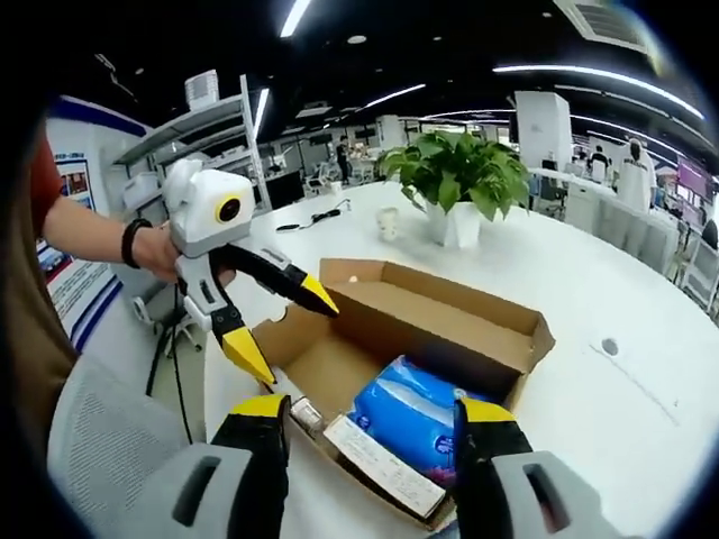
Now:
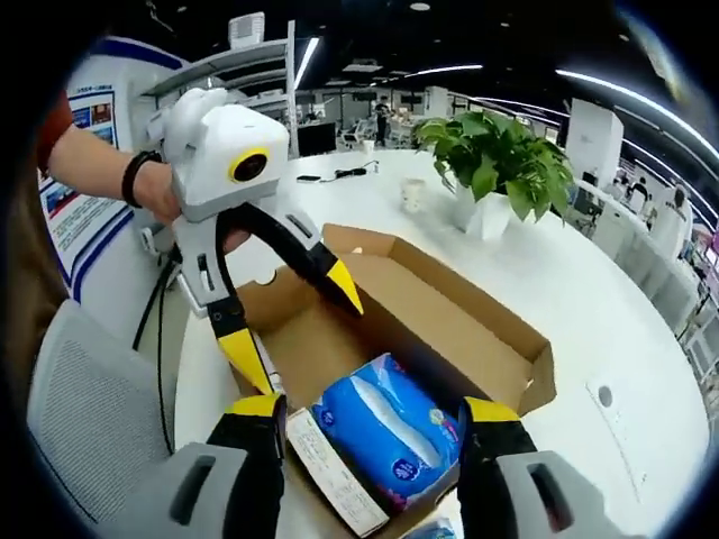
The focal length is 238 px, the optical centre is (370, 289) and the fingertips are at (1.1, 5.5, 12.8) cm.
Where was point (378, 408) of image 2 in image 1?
[408, 399]
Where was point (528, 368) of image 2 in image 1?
[528, 340]
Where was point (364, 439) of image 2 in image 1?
[402, 429]
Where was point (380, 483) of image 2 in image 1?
[427, 462]
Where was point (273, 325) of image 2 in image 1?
[292, 356]
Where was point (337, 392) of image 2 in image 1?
[367, 396]
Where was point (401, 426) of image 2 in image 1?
[432, 408]
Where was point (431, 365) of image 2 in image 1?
[443, 353]
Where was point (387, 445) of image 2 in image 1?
[424, 427]
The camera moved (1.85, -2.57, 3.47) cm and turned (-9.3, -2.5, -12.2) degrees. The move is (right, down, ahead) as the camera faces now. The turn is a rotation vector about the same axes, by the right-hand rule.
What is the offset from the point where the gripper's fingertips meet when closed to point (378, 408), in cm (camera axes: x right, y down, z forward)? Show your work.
Match in image 1: (408, 399)
Lens distortion: small
Corrected for the turn = (408, 399) rotated by (9.3, 2.5, 12.2) degrees = (397, 362)
Disparity in y = 362 - 408 = -46 px
Pixels from centre = 362 - 289 = 73 px
Depth = (focal length * move down - pixels from centre * move ahead) / disparity = (238 * (-2.57) - 73 * 3.47) / (-46) = (-611.66 - 253.31) / (-46) = -864.97 / (-46) = 18.8 cm
Right of the camera: about 0.7 cm
Down from the camera: about 10.4 cm
Offset = (right, down, depth) - fingertips = (0.7, 10.4, 18.8) - (1.1, 5.5, 12.8) = (-0.4, 4.9, 6.0) cm
Would closing now pinch that exact spot? no
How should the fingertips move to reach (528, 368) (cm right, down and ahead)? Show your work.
Match in image 1: (528, 340)
Lens distortion: noticeable, but triangulation still works here
Corrected for the turn = (528, 340) rotated by (9.3, 2.5, 12.2) degrees = (527, 335)
Disparity in y = 335 - 368 = -33 px
Pixels from centre = 335 - 289 = 46 px
Depth = (focal length * move down - pixels from centre * move ahead) / disparity = (238 * (-2.57) - 46 * 3.47) / (-33) = (-611.66 - 159.62) / (-33) = -771.28 / (-33) = 23.4 cm
Right of the camera: about 19.5 cm
Down from the camera: about 9.8 cm
Offset = (right, down, depth) - fingertips = (19.5, 9.8, 23.4) - (1.1, 5.5, 12.8) = (18.4, 4.3, 10.6) cm
Would closing now pinch that exact spot? no
